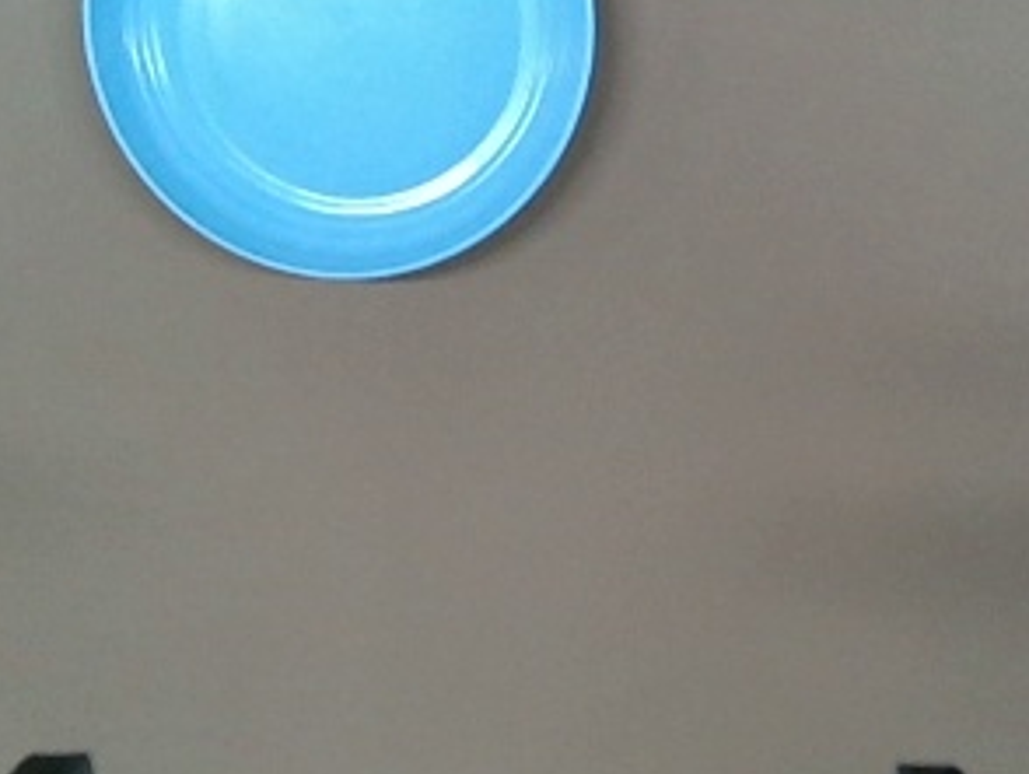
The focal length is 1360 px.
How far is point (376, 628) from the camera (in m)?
0.601
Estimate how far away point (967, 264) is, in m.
0.563
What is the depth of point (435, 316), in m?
0.572
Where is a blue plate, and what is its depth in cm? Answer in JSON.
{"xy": [341, 22], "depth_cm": 54.1}
